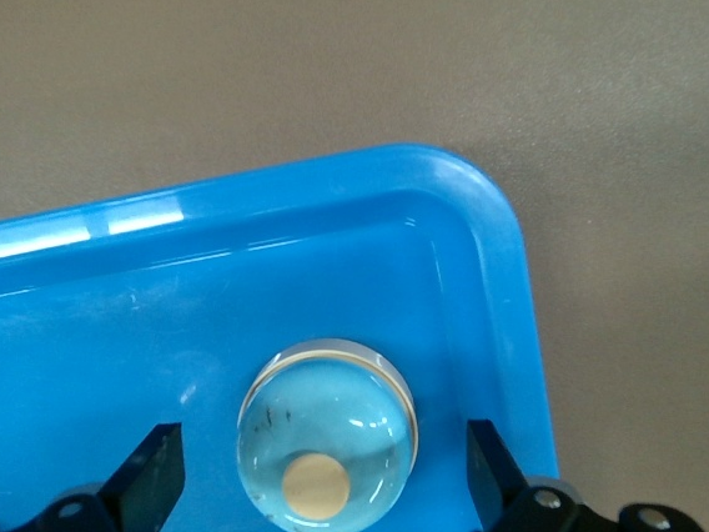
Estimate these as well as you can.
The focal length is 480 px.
Estimate the camera's range to point [210, 13]. Give it in cm. Format: JSON
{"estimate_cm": 17.4}
If you stretched a string from the blue bell @ [327, 437] straight to point [690, 64], how long would it be in cm? Format: JSON
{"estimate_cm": 17.9}
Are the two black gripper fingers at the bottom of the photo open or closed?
Open, spread apart
Depth of the blue bell @ [327, 437] from the viewer in cm? Format: JSON
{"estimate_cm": 15.0}
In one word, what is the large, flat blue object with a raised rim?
Tray
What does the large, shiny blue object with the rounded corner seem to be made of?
It seems to be made of plastic.
